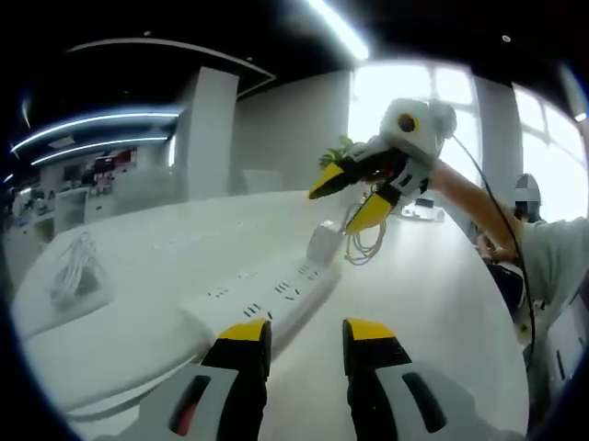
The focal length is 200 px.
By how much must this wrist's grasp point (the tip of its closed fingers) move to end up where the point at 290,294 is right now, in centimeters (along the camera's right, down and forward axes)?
(-0.9, 1.0, 5.5)

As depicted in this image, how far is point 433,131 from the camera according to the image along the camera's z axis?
161 millimetres

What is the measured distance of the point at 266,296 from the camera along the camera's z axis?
173 mm

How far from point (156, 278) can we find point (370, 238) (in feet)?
1.43

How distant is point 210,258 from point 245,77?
354.9cm

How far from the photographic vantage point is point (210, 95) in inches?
82.22

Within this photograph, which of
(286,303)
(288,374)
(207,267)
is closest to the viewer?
(288,374)

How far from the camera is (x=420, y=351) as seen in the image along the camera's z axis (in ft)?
0.42

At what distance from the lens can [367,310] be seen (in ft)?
0.64

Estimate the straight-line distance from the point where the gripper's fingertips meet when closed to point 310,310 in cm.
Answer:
8.0

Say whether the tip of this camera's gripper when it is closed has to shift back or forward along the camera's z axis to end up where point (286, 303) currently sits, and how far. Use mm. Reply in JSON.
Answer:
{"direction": "forward", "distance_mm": 43}

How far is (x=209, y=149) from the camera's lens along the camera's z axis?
240.2 cm

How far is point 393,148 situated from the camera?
0.22 metres

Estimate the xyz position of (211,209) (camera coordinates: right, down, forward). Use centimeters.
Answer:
(-34.6, -8.3, 68.5)

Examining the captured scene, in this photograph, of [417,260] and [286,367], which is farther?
[417,260]

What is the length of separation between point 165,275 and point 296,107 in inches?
124.00

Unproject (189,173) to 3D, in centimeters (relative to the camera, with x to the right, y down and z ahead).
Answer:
(-154.1, -78.7, 226.3)

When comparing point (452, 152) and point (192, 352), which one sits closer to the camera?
point (192, 352)

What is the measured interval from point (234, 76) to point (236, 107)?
128.8 centimetres

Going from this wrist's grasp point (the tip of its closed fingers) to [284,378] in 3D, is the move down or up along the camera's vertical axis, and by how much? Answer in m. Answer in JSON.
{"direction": "down", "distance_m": 0.057}

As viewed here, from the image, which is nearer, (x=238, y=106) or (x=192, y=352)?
(x=192, y=352)

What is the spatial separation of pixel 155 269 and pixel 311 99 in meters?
3.05

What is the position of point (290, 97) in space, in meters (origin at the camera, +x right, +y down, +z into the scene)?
(-0.195, -2.187, 2.671)

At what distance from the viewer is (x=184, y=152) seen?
2236mm

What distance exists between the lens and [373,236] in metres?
0.46

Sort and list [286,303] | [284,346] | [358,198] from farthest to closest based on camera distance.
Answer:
1. [358,198]
2. [286,303]
3. [284,346]

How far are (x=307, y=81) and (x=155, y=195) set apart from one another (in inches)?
110.69
